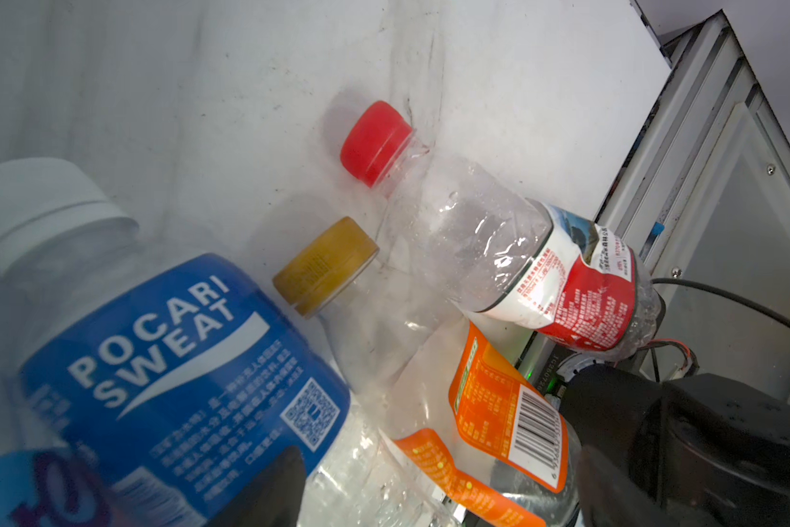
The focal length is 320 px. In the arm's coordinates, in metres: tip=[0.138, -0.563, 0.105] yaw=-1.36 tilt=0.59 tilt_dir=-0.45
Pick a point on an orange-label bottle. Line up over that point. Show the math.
Orange-label bottle: at (494, 422)
Going straight down, the gripper lands at: (412, 429)
Offset right in the picture: about 0.036 m
Offset up in the picture: about -0.004 m
Picture right, in the arm's axes = (cos(yaw), sin(yaw)) = (cos(-1.36), sin(-1.36)) = (0.209, -0.978)
Picture up, in the arm's axes = (-sin(yaw), cos(yaw)) = (0.978, 0.209)
Move = offset right * picture right + offset up * picture up = 0.036 * (0.209, -0.978) + (-0.004) * (0.978, 0.209) = (0.004, -0.036) m
New position = tip + move = (0.138, -0.563) + (0.004, -0.036) = (0.142, -0.599) m
Length of the move = sqrt(0.004^2 + (-0.036)^2) = 0.036 m
Lined up to begin with (within 0.02 m)? 0.036 >= 0.02, so no
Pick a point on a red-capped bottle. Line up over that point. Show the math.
Red-capped bottle: at (539, 268)
Going straight down, the gripper lands at: (412, 429)
Offset right in the picture: about 0.057 m
Offset up in the picture: about 0.056 m
Picture right, in the arm's axes = (cos(yaw), sin(yaw)) = (cos(-1.36), sin(-1.36)) = (0.209, -0.978)
Picture up, in the arm's axes = (-sin(yaw), cos(yaw)) = (0.978, 0.209)
Move = offset right * picture right + offset up * picture up = 0.057 * (0.209, -0.978) + 0.056 * (0.978, 0.209) = (0.067, -0.044) m
New position = tip + move = (0.138, -0.563) + (0.067, -0.044) = (0.205, -0.607) m
Length of the move = sqrt(0.067^2 + (-0.044)^2) = 0.080 m
Lined up to begin with (within 0.02 m)? 0.080 >= 0.02, so no
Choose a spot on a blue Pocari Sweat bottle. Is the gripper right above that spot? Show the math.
Blue Pocari Sweat bottle: at (183, 357)
Going straight down, the gripper lands at: (412, 429)
Offset right in the picture: about -0.066 m
Offset up in the picture: about 0.032 m
Picture right, in the arm's axes = (cos(yaw), sin(yaw)) = (cos(-1.36), sin(-1.36)) = (0.209, -0.978)
Picture up, in the arm's axes = (-sin(yaw), cos(yaw)) = (0.978, 0.209)
Move = offset right * picture right + offset up * picture up = -0.066 * (0.209, -0.978) + 0.032 * (0.978, 0.209) = (0.018, 0.071) m
New position = tip + move = (0.138, -0.563) + (0.018, 0.071) = (0.156, -0.492) m
Length of the move = sqrt(0.018^2 + 0.071^2) = 0.073 m
Lined up (within 0.02 m)? 0.073 >= 0.02, so no
